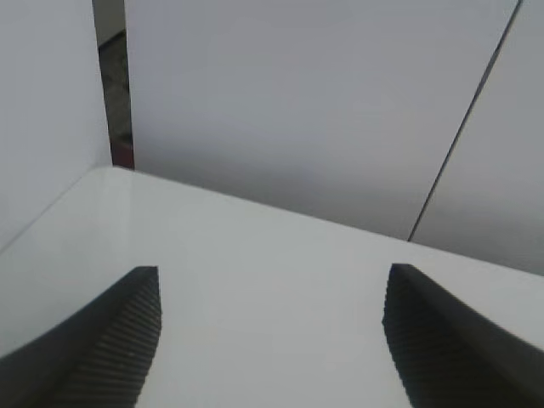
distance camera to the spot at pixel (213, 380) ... 0.312 m.
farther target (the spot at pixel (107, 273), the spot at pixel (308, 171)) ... The spot at pixel (308, 171).
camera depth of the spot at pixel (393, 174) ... 0.536 m.
